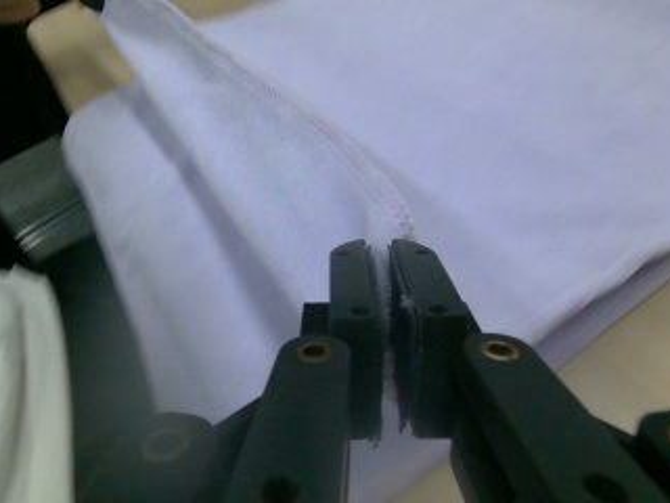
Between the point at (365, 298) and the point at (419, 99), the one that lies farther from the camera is the point at (419, 99).
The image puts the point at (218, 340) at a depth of 0.182 m.
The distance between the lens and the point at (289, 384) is 0.062 m.
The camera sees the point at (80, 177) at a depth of 0.292 m.
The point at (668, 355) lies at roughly 0.172 m from the camera.
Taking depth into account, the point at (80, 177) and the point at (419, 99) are 0.220 m apart.
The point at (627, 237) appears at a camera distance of 0.192 m.
